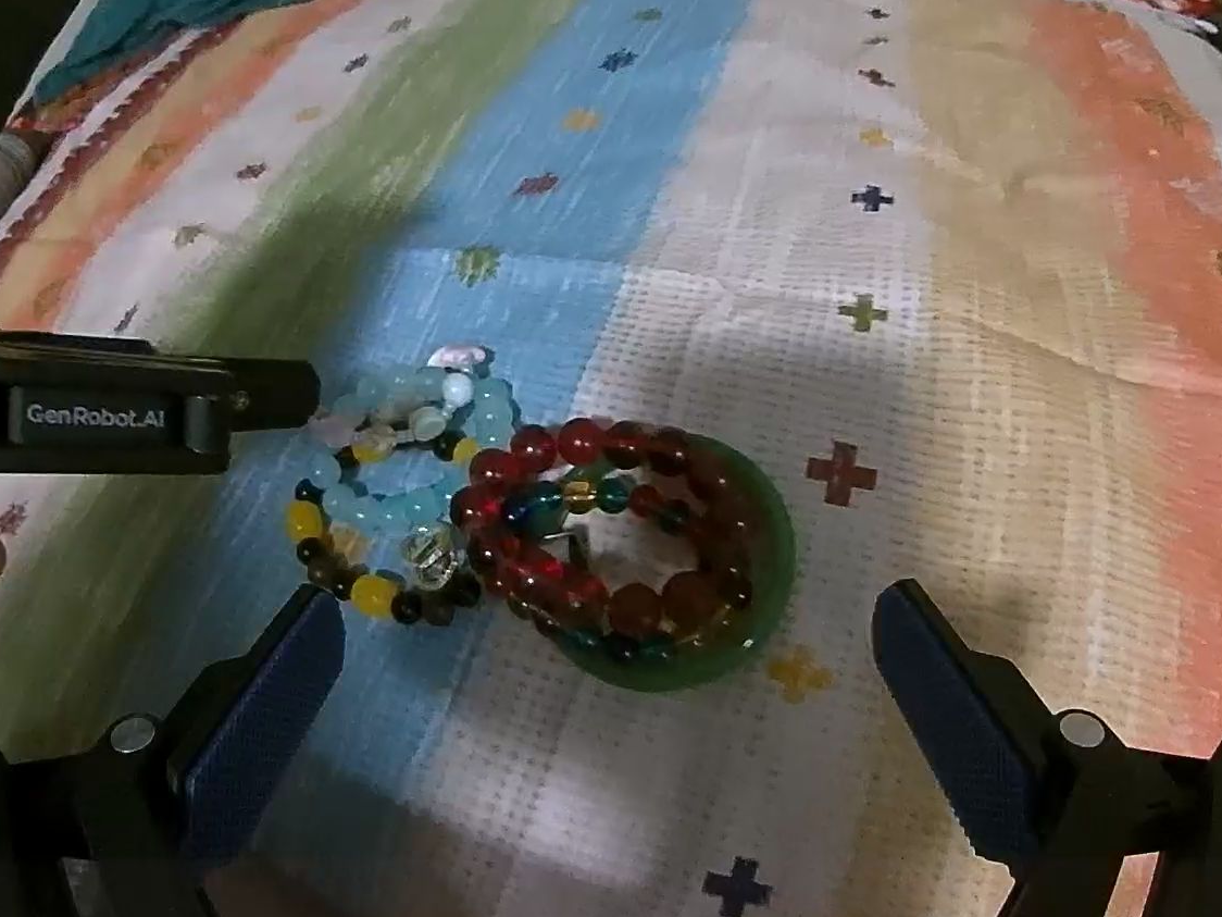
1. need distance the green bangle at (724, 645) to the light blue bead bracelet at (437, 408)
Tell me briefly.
11.7 centimetres
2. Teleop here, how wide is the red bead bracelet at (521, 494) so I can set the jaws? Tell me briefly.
Probably around 7.7 centimetres.
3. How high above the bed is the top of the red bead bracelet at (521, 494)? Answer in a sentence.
It reaches 2.1 centimetres.
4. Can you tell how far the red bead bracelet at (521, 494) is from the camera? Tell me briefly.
Close to 17.8 centimetres.
